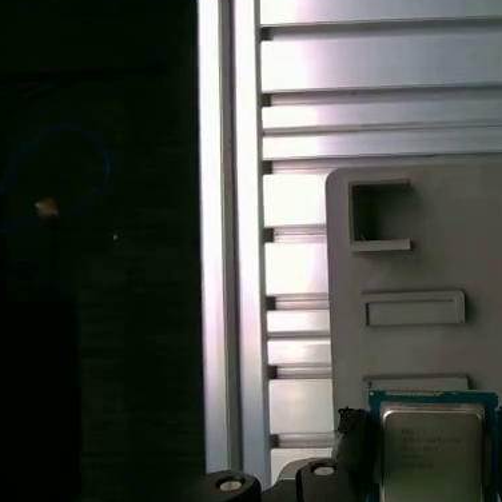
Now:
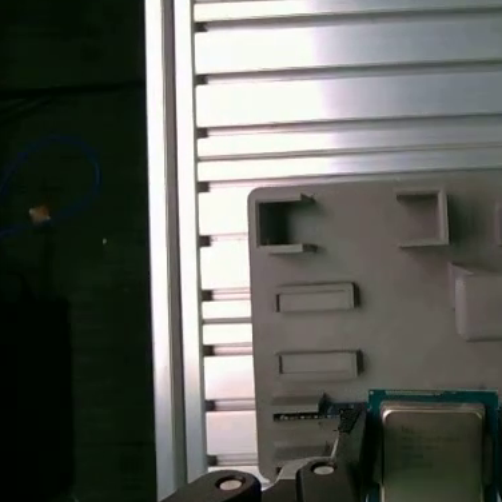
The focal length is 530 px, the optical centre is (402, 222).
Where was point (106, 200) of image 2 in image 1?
[117, 194]
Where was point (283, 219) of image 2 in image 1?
[373, 209]
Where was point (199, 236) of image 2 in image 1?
[263, 229]
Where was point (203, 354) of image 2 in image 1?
[267, 377]
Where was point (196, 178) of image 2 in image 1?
[260, 156]
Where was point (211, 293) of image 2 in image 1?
[276, 299]
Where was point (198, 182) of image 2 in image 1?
[262, 161]
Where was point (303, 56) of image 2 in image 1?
[396, 7]
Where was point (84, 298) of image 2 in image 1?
[93, 297]
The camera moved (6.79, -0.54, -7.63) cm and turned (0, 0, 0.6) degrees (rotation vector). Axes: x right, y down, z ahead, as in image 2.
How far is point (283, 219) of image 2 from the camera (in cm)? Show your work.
Match in image 1: (373, 209)
Lens distortion: small
With the camera's turn undone = (373, 209) rotated by (0, 0, -0.6) degrees = (373, 209)
Disparity in x = 373 - 283 = 90 px
Pixels from centre = 373 - 402 = -29 px
Depth = (focal length × move right - pixels from centre × move ahead) / disparity = (530 × 6.79 - (-29) × (-7.63)) / 90 = (3598.7 - 221.27) / 90 = 3377.43 / 90 = 37.5 cm
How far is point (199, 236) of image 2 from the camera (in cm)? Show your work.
Match in image 1: (263, 229)
Lens distortion: small
With the camera's turn undone = (263, 229) rotated by (0, 0, -0.6) degrees = (263, 230)
Disparity in x = 263 - 199 = 64 px
Pixels from centre = 263 - 402 = -139 px
Depth = (focal length × move right - pixels from centre × move ahead) / disparity = (530 × 6.79 - (-139) × (-7.63)) / 64 = (3598.7 - 1060.57) / 64 = 2538.13 / 64 = 39.7 cm
